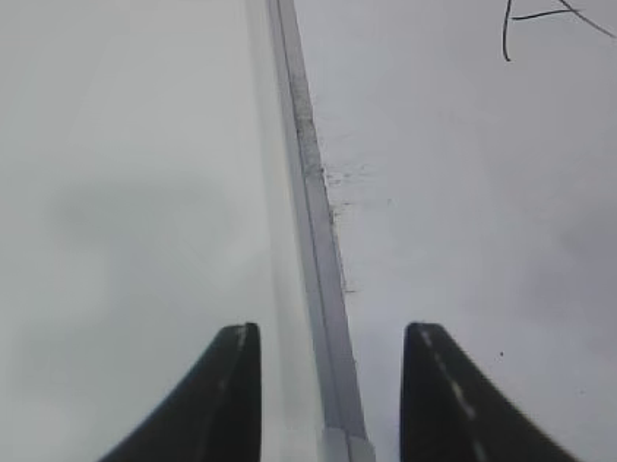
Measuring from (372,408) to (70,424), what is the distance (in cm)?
13.2

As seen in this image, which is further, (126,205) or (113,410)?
(126,205)

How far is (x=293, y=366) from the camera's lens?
334mm

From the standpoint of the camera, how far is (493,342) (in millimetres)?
331

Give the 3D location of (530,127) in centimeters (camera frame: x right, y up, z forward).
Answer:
(12.7, 5.9, 40.9)

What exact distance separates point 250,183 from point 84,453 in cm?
16.1

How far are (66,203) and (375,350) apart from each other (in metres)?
0.19

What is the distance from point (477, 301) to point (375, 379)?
6.3 cm

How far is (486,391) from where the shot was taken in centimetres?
9.5

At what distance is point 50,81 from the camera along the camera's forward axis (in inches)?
18.13

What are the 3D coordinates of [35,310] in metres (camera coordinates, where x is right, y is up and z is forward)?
(-0.134, -0.039, 0.360)

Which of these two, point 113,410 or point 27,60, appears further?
point 27,60

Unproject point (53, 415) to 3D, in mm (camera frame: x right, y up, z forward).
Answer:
(-113, -81, 328)

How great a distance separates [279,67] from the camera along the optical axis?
45.2 cm

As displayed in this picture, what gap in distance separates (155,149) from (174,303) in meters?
0.11

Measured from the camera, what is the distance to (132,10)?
1.641ft

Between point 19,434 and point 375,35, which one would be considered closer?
point 19,434

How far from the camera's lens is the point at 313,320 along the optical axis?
0.34 m

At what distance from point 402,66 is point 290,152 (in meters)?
0.10

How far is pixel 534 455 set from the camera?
80 millimetres

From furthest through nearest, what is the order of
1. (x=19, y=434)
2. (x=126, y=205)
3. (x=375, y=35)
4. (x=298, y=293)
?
1. (x=375, y=35)
2. (x=126, y=205)
3. (x=298, y=293)
4. (x=19, y=434)

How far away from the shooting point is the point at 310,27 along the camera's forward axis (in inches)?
18.58

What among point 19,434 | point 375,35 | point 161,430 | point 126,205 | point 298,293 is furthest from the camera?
point 375,35
